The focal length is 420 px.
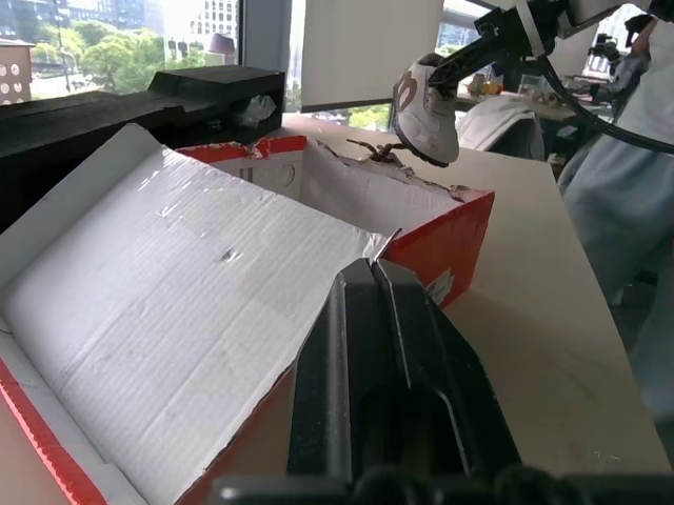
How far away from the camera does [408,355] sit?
6.2cm

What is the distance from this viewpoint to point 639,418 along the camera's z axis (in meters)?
0.229

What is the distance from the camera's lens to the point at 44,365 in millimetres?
179

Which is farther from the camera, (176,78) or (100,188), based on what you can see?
(176,78)

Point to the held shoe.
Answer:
(428, 105)

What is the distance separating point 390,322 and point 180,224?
16.4cm

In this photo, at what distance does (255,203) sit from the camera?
20.2 centimetres

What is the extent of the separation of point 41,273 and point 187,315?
0.348 ft

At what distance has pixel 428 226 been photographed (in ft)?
0.734

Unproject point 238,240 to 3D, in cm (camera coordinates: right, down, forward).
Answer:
(-4.5, -0.6, 18.8)

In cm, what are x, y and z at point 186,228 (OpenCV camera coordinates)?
(-7.4, -1.3, 20.2)

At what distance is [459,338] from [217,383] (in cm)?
11.1

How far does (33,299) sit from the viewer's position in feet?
0.676

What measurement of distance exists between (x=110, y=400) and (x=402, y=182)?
240mm

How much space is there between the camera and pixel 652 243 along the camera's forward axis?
0.857 metres

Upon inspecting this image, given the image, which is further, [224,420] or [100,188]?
[100,188]

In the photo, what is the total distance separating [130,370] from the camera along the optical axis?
165 mm

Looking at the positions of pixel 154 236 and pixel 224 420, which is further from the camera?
pixel 154 236
